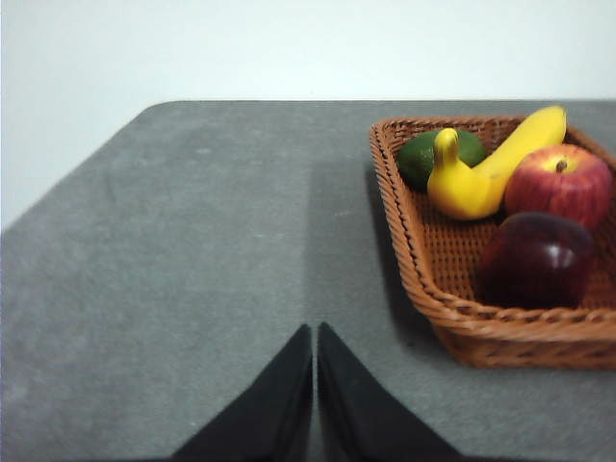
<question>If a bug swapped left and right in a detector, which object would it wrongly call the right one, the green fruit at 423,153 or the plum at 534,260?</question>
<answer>The green fruit.</answer>
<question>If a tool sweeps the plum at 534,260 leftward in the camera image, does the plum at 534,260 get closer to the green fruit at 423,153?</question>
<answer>Yes.</answer>
